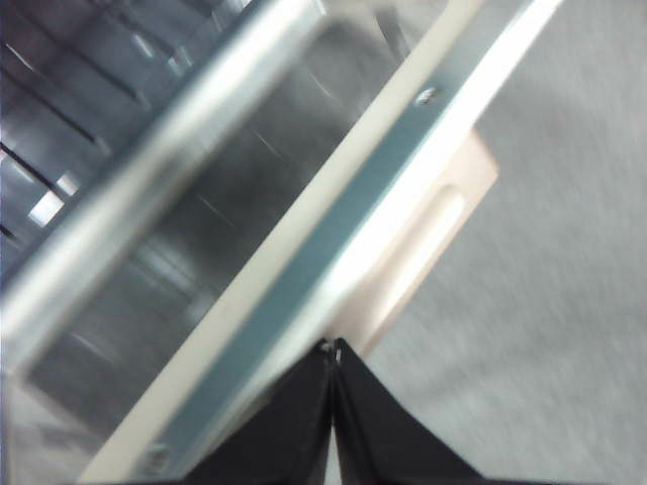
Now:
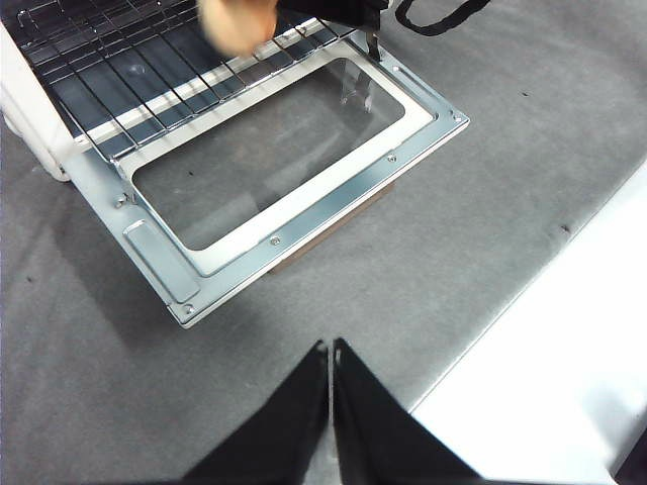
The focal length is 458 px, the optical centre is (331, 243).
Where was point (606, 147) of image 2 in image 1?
out of view
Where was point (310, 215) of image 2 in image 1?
hidden
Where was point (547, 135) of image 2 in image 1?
out of view
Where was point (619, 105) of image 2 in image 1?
out of view
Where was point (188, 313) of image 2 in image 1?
out of view
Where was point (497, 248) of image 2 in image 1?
out of view
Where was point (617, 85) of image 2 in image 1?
out of view
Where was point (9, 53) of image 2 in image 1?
out of view
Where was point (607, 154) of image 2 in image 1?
out of view
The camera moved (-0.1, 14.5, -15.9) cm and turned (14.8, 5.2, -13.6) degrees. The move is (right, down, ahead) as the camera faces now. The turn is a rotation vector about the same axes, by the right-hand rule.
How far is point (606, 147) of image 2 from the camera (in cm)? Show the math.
Match in image 1: out of view, so can't triangulate
Estimated depth ≈ 45.7 cm
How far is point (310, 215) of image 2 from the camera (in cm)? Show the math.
Match in image 1: hidden, so can't triangulate
Estimated depth ≈ 34.0 cm
